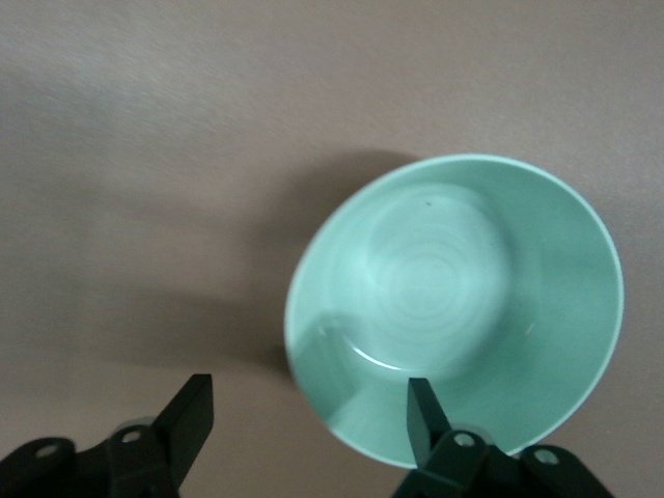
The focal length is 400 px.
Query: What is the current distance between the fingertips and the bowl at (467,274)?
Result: approx 9.0 cm
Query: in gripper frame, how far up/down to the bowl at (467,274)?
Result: up 5.1 cm
